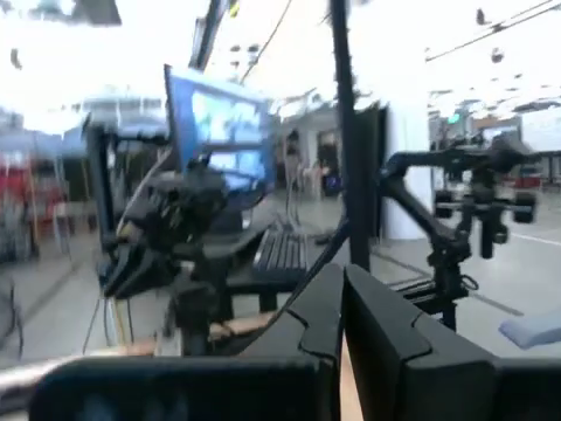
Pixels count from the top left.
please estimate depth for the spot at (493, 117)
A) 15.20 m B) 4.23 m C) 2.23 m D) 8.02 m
B
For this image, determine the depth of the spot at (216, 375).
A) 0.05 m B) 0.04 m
B
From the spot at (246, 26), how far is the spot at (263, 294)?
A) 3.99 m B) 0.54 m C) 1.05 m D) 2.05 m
A
